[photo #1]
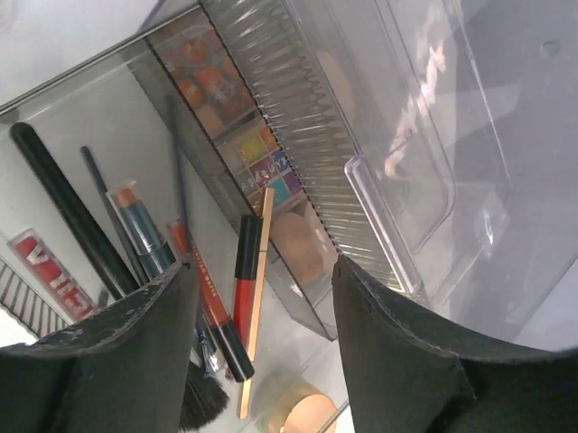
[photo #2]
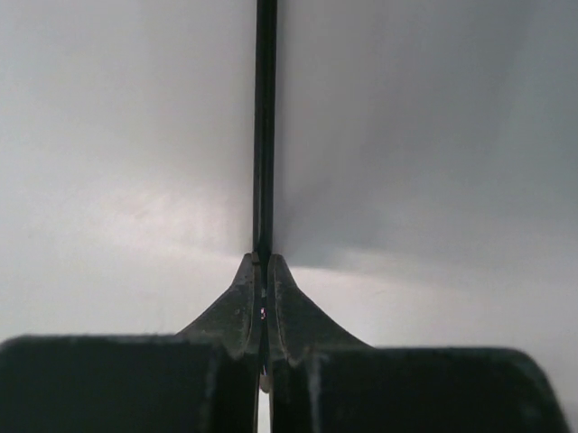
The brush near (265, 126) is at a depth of 13 centimeters.
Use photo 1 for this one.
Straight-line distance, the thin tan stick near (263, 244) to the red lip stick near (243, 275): 2 centimeters.
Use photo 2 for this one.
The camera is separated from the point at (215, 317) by 9 centimeters.
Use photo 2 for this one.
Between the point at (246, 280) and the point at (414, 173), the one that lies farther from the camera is the point at (414, 173).
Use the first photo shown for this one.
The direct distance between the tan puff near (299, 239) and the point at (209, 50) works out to 15 centimeters.
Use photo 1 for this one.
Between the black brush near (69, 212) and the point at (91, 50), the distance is 11 centimeters.
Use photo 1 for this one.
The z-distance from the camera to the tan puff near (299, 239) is 30 centimeters.
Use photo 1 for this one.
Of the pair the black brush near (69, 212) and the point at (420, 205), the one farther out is the point at (420, 205).
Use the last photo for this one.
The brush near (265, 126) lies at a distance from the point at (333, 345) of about 11 centimeters.
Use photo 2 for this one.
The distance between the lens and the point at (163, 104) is 13 centimeters.
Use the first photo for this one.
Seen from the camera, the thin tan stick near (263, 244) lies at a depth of 24 centimeters.
